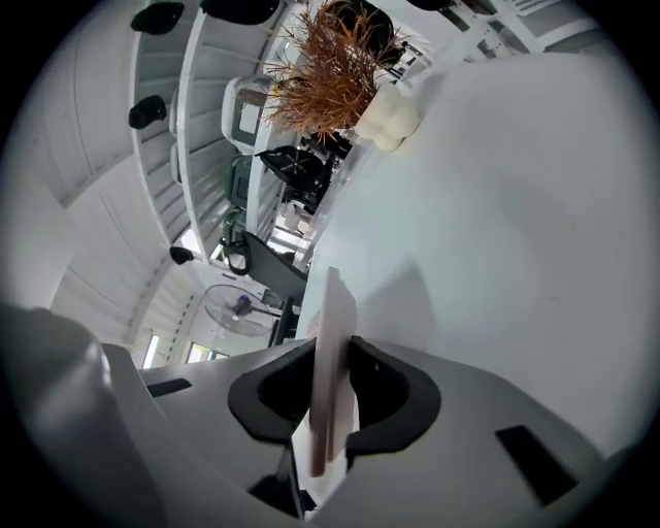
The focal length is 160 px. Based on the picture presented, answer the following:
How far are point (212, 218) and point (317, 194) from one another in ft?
3.142

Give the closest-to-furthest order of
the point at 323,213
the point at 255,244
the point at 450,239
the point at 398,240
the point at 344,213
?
the point at 450,239, the point at 398,240, the point at 344,213, the point at 255,244, the point at 323,213

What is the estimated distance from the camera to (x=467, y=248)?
3.38 inches

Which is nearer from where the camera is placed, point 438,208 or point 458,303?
point 458,303

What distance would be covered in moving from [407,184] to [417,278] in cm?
12.5

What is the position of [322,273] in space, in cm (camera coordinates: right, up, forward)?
(-3.5, -2.6, 40.8)

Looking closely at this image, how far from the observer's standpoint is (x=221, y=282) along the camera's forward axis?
12.319 feet

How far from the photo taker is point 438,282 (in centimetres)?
10.1

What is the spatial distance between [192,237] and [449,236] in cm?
503.8

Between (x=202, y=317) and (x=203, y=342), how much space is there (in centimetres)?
64.2

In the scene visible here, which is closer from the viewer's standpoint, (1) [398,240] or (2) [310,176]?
(1) [398,240]

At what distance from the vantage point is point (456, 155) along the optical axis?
0.107 metres

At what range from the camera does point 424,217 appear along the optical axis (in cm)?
13.3

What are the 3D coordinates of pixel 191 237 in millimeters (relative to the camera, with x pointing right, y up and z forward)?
(-3807, 699, 3227)

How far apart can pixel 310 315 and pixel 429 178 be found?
370mm

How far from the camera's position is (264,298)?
3984 millimetres

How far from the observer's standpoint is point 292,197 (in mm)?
1533

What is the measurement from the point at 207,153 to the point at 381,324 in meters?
1.154

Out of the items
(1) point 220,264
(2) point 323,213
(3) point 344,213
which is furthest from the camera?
(1) point 220,264

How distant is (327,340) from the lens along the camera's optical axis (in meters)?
0.093

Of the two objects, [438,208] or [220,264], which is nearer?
[438,208]

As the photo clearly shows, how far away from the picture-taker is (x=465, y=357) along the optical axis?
0.207 ft

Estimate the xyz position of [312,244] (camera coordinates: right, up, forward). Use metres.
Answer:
(-0.129, 0.110, 0.886)
